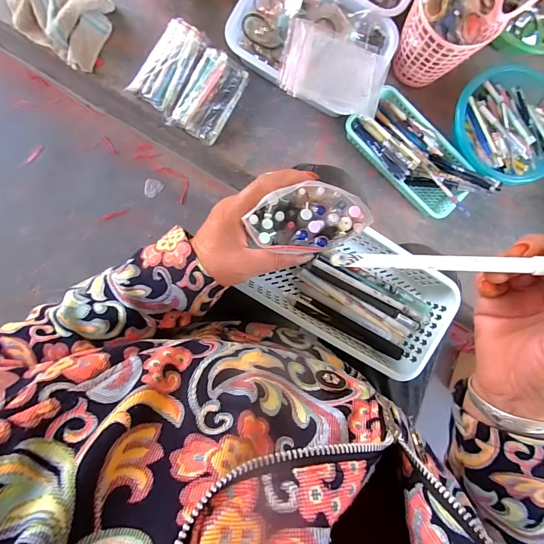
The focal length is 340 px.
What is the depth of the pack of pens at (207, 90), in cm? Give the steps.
Endpoints: (231, 57), (189, 133)
Physical size: about 16.4 cm
Size in pixels = sqrt((231 - 189)^2 + (133 - 57)^2) = 87 px
Depth = focal length * physical size / size in pixels = 340 * 16.4 / 87 = 64.1 cm
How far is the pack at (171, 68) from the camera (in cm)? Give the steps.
Endpoints: (195, 27), (146, 101)
Physical size: about 16.5 cm
Size in pixels = sqrt((195 - 146)^2 + (101 - 27)^2) = 89 px
Depth = focal length * physical size / size in pixels = 340 * 16.5 / 89 = 63.0 cm
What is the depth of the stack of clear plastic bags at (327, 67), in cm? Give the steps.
Endpoints: (284, 51), (380, 90)
Physical size: about 18.8 cm
Size in pixels = sqrt((380 - 284)^2 + (90 - 51)^2) = 104 px
Depth = focal length * physical size / size in pixels = 340 * 18.8 / 104 = 61.5 cm
